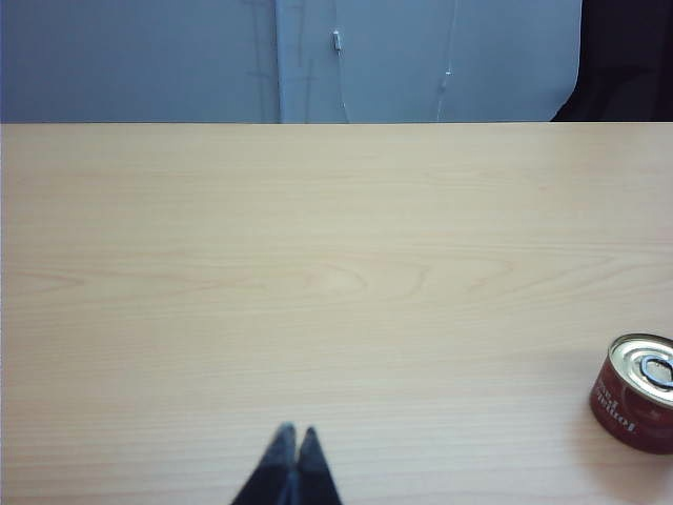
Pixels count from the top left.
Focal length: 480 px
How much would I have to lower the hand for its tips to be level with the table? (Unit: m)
0.139 metres.

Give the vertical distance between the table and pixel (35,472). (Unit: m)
0.000 metres.

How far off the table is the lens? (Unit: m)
0.222 metres.

